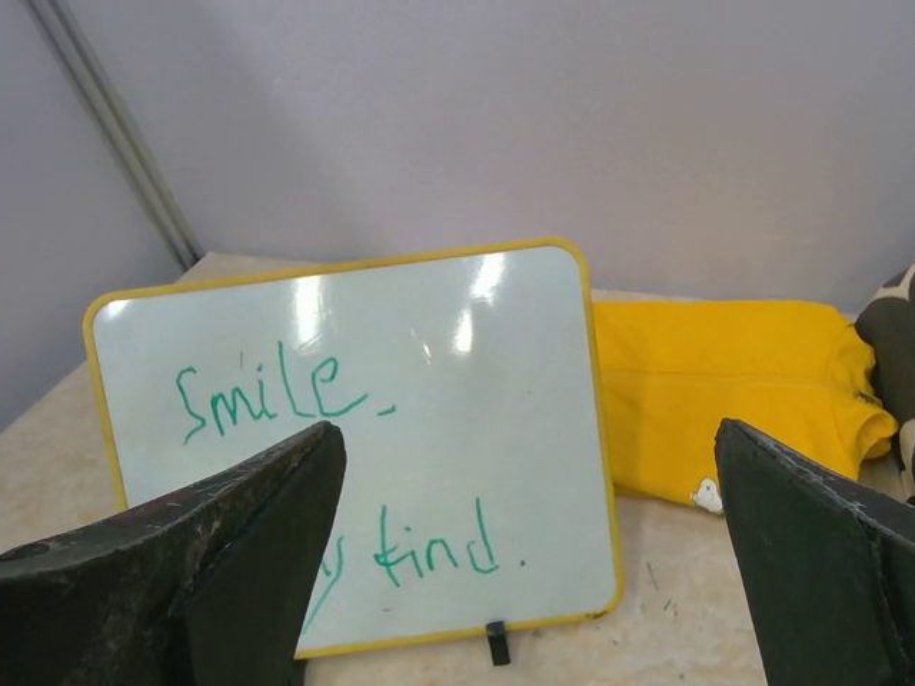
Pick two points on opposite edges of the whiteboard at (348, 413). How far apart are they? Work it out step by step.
True span: about 27.4 cm
Edges: (331, 269), (377, 646)
Apparent span = sqrt((377 - 331)^2 + (646 - 269)^2) = 380 px
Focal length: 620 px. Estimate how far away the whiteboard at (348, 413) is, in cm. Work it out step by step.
Distance = focal length * true span / apparent span = 620 * 27.4 / 380 = 44.7 cm
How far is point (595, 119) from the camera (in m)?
0.658
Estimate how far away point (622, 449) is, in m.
0.555
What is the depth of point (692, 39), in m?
0.583
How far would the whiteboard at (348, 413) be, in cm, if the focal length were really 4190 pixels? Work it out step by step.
Distance = focal length * true span / apparent span = 4190 * 27.4 / 380 = 302.1 cm
